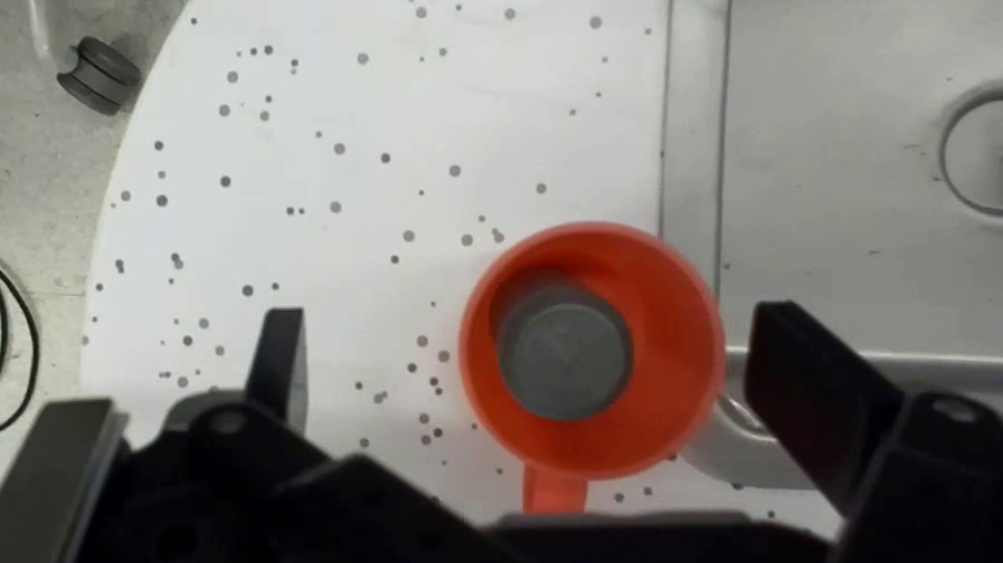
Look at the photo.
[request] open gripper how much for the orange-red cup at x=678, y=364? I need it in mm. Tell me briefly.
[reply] For the orange-red cup at x=678, y=364, the width is 58 millimetres.
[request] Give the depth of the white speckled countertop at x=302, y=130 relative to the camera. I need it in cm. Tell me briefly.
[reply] In this image, the depth of the white speckled countertop at x=302, y=130 is roughly 23.1 centimetres.
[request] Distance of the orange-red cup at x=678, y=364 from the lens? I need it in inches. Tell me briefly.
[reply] Measured from the camera, the orange-red cup at x=678, y=364 is 7.5 inches away.
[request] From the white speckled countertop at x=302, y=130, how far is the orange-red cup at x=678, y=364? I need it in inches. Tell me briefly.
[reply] From the white speckled countertop at x=302, y=130 to the orange-red cup at x=678, y=364 it is 4.6 inches.
